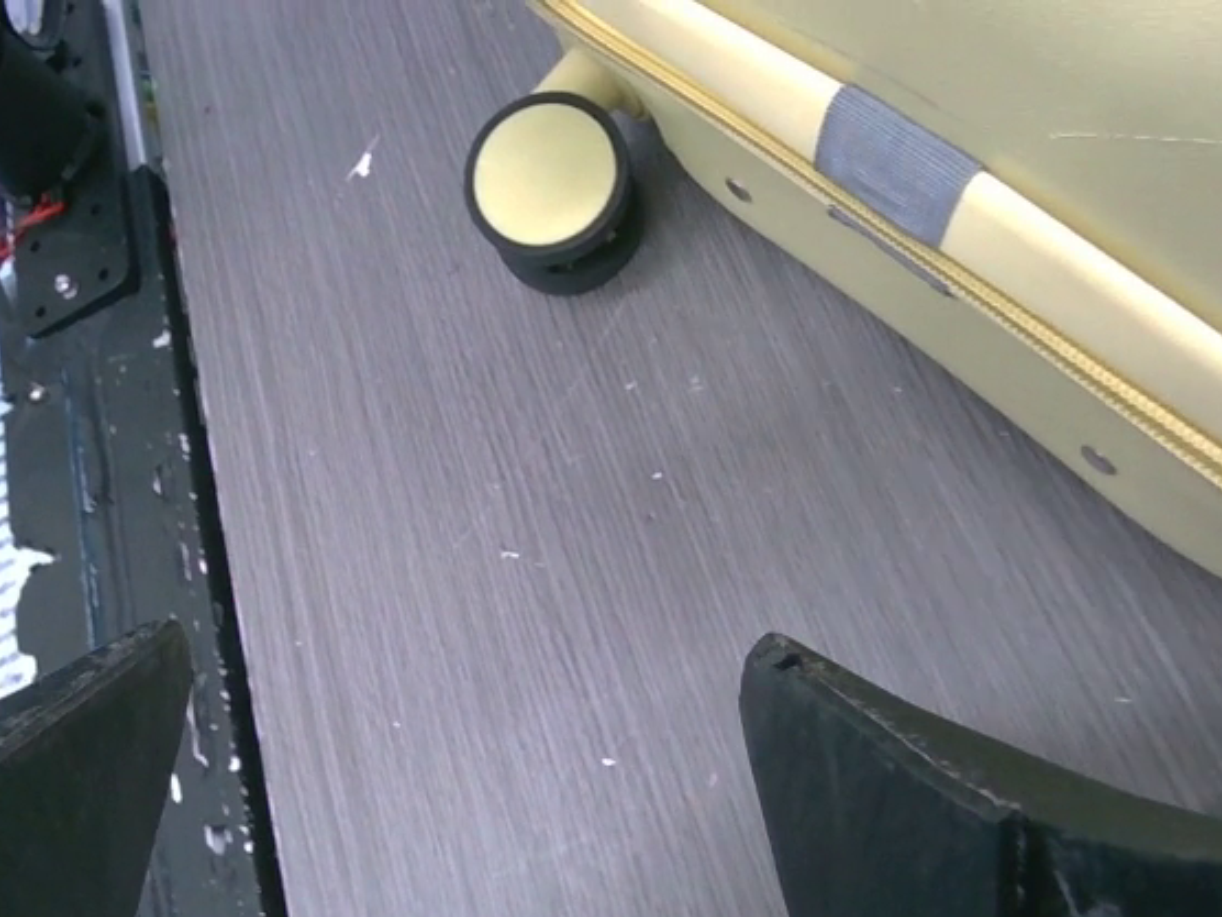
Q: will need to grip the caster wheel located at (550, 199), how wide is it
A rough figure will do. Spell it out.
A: Five centimetres
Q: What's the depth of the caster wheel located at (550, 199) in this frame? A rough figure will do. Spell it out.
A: Thirty centimetres
